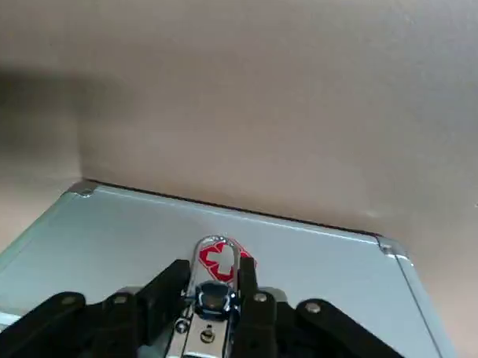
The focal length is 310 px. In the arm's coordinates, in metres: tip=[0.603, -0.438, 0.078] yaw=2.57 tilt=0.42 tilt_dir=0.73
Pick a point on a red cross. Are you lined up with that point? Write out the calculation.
Red cross: pixel (220, 260)
Going straight down, the gripper lands at: (213, 272)
Offset right in the picture ≈ 0.001 m
Offset up in the picture ≈ -0.007 m, ignoring height (the point only appears above the landing spot because of the viewpoint)
Picture right, in the arm's axes = (cos(yaw), sin(yaw)) = (cos(2.57), sin(2.57)) = (-0.841, 0.541)
Picture up, in the arm's axes = (-sin(yaw), cos(yaw)) = (-0.541, -0.841)
Move = offset right · picture right + offset up · picture up = 0.001 · (-0.841, 0.541) + (-0.007) · (-0.541, -0.841) = (0.003, 0.006) m
Goal = tip + move = (0.603, -0.438) + (0.003, 0.006) = (0.606, -0.432) m
Length of the move = √(0.003² + 0.006²) = 0.007 m
Lined up (within 0.02 m)? 0.007 < 0.02, so yes
